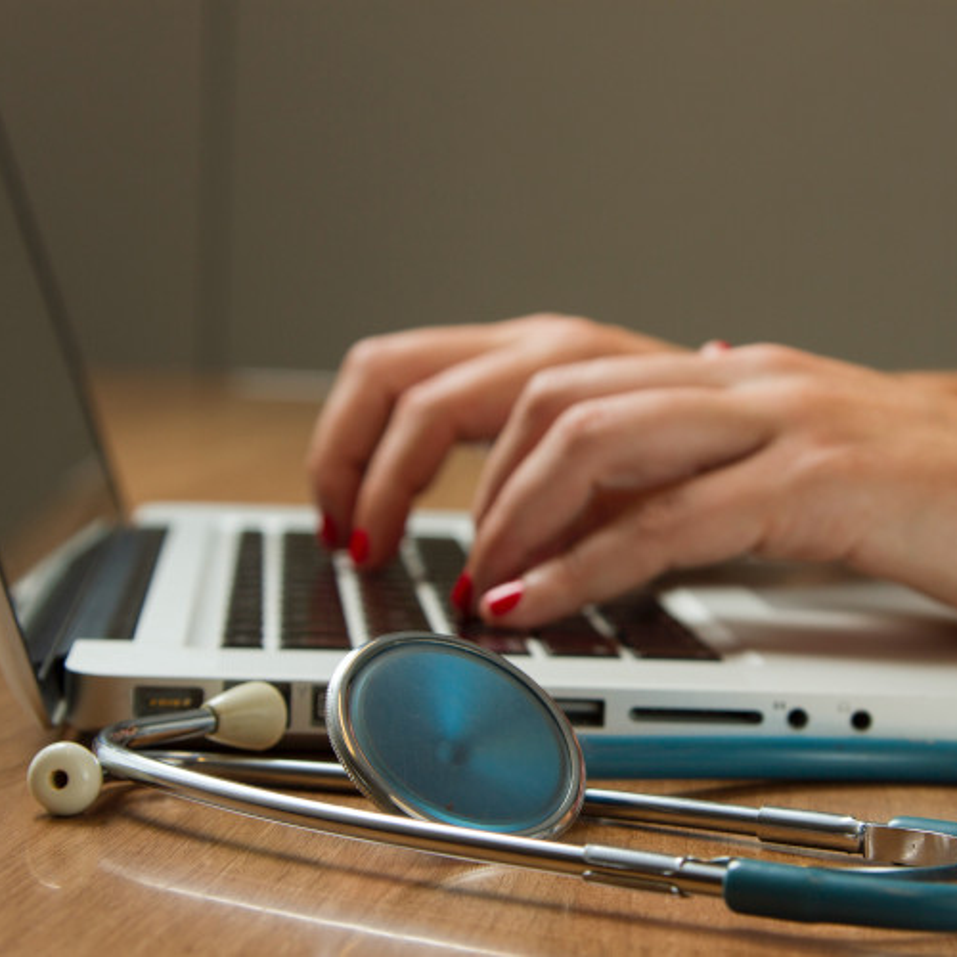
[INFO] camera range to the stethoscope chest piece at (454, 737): 36.9 centimeters
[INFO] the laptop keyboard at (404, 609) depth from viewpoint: 51.5 centimeters
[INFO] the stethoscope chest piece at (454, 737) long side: 4.5 centimeters
